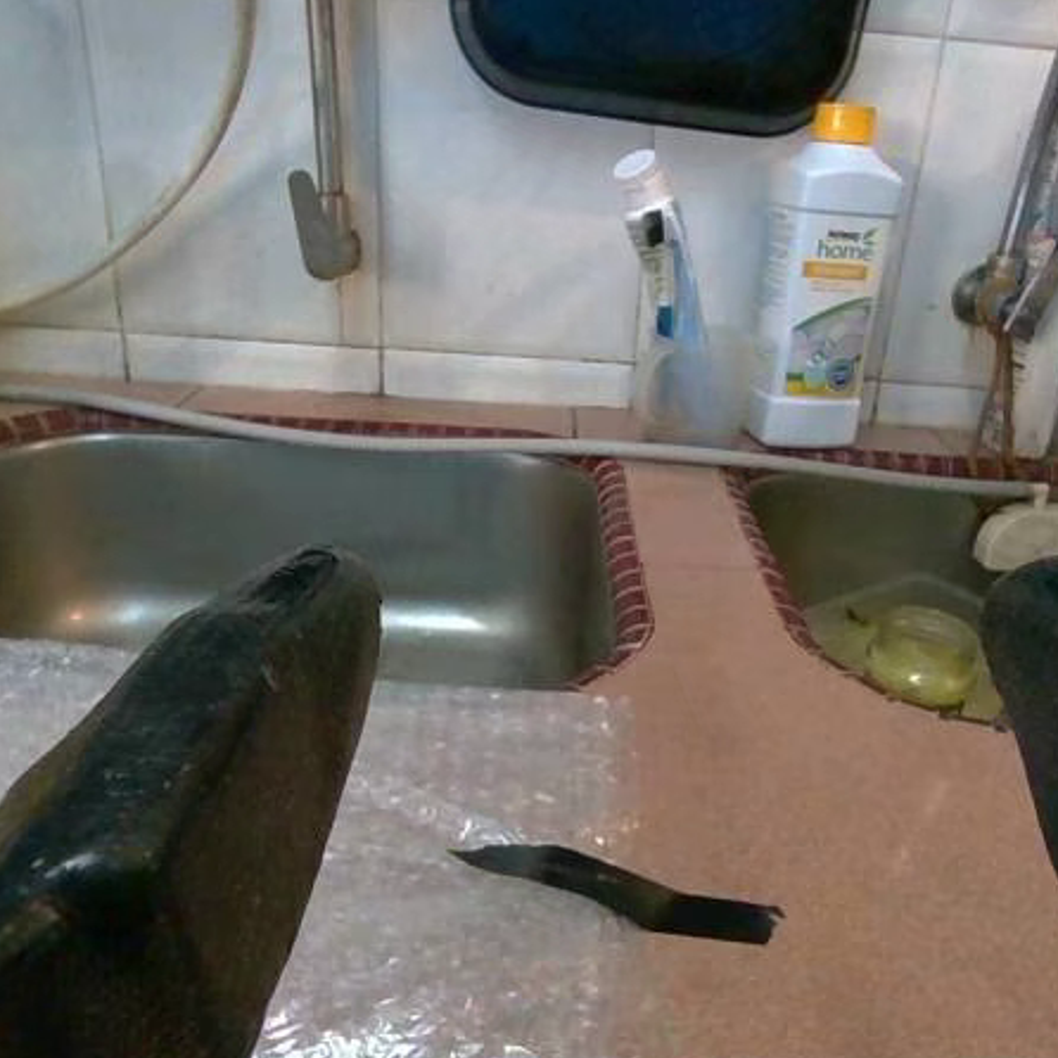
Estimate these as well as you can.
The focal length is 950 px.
longest side of the white bottle @ (838, 198):
22.6 centimeters.
the white bottle @ (838, 198) grasp width:
7.9 centimeters.
distance between the basin @ (72, 537) and the white bottle @ (838, 198):
56.0 centimeters.
